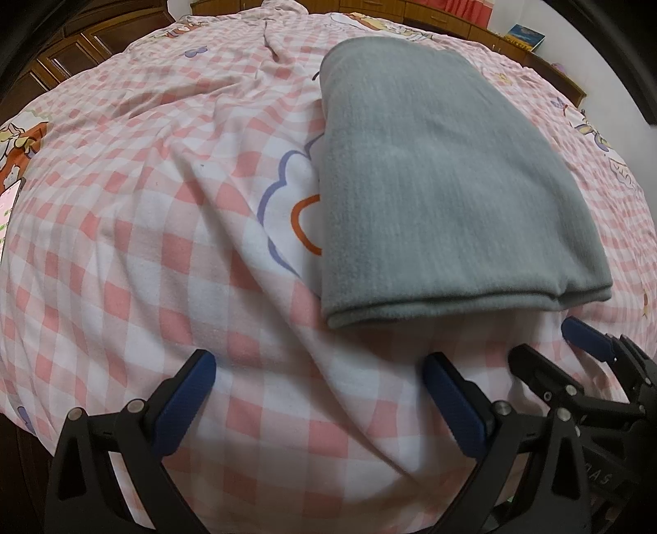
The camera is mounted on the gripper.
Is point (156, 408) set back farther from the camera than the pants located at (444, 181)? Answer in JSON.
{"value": false}
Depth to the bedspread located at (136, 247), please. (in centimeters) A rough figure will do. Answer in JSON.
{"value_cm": 10}
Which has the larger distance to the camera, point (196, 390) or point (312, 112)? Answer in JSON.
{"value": "point (312, 112)"}
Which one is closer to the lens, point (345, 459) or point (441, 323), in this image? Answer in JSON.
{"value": "point (345, 459)"}
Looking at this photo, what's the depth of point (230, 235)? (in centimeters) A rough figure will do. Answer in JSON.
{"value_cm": 10}
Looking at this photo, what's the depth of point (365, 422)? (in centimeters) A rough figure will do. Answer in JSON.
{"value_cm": 8}
